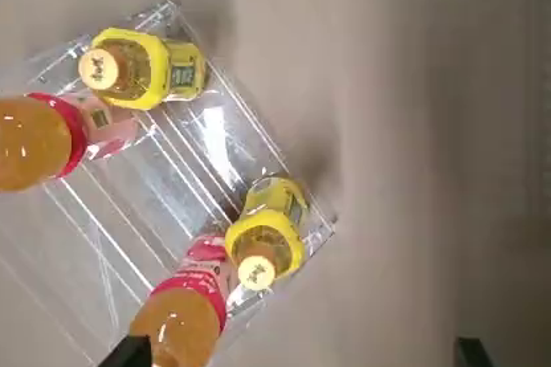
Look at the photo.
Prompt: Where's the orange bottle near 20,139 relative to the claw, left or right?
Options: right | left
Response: left

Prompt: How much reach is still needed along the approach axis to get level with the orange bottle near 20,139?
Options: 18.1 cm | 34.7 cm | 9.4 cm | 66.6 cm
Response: 18.1 cm

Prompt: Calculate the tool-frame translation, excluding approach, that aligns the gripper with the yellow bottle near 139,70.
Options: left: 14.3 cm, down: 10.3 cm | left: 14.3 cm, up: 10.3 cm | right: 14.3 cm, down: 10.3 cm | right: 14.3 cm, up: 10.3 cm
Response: left: 14.3 cm, up: 10.3 cm

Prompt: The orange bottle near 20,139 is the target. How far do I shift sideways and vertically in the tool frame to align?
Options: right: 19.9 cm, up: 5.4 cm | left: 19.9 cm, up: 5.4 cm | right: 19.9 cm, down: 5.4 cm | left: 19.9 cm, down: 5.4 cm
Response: left: 19.9 cm, up: 5.4 cm

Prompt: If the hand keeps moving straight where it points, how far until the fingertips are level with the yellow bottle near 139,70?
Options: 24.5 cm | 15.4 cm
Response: 24.5 cm

